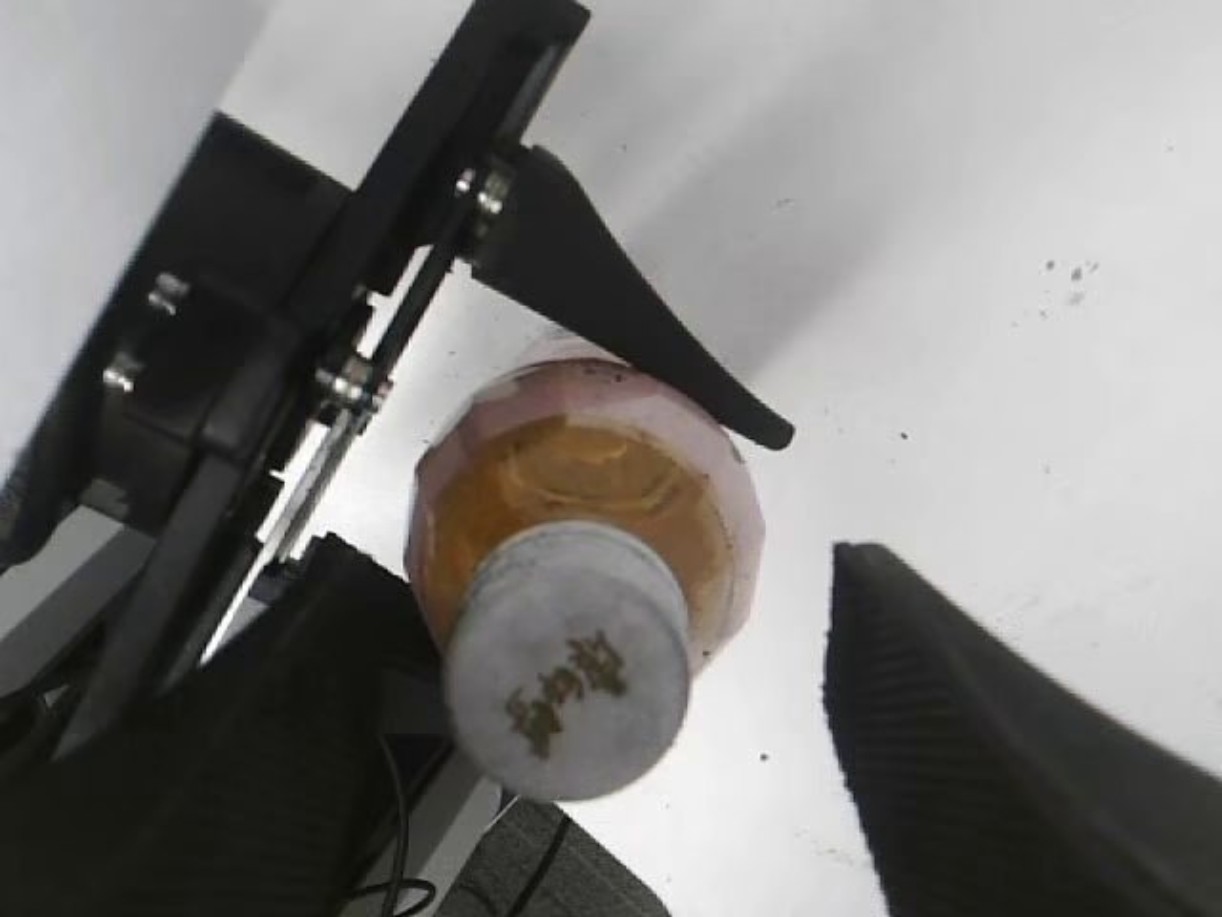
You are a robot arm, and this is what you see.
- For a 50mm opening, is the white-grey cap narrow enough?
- Yes
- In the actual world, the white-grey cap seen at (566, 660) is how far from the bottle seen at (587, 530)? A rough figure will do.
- ~20mm
